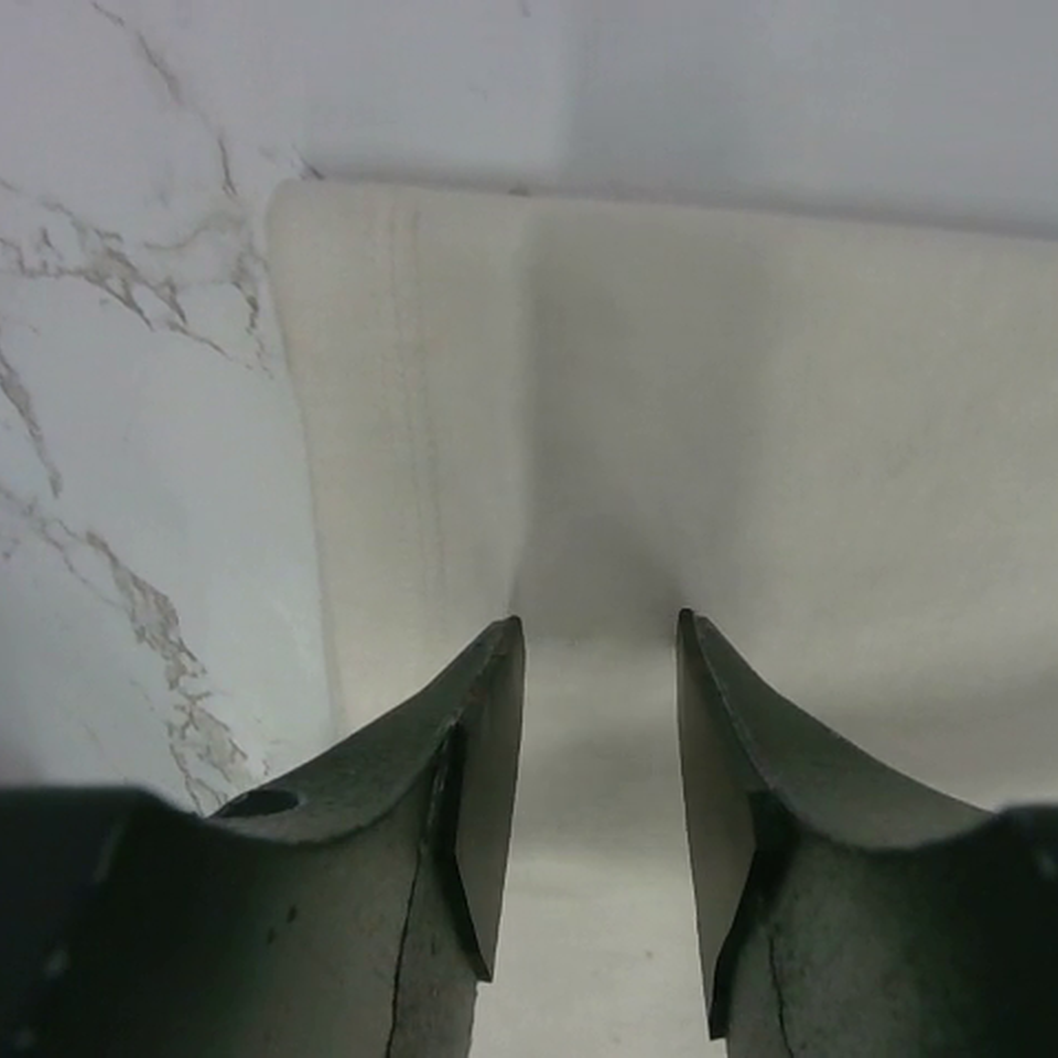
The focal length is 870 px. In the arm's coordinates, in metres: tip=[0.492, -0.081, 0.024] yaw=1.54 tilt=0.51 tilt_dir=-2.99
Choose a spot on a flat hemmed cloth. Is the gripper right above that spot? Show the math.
Flat hemmed cloth: pixel (880, 441)
Where the gripper would land: (600, 614)
Error right in the picture ≈ 0.046 m
Error up in the picture ≈ 0.034 m
Picture right, in the arm's axes = (cos(yaw), sin(yaw)) = (cos(1.54), sin(1.54)) = (0.031, 1.000)
Picture up, in the arm's axes = (-sin(yaw), cos(yaw)) = (-1.000, 0.031)
Move = error right * picture right + error up * picture up = 0.046 * (0.031, 1.000) + 0.034 * (-1.000, 0.031) = (-0.033, 0.047) m
Goal = tip + move = (0.492, -0.081) + (-0.033, 0.047) = (0.459, -0.034) m
Distance to move = sqrt((-0.033)^2 + 0.047^2) = 0.057 m
Lined up (within 0.02 m)? 0.057 >= 0.02, so no
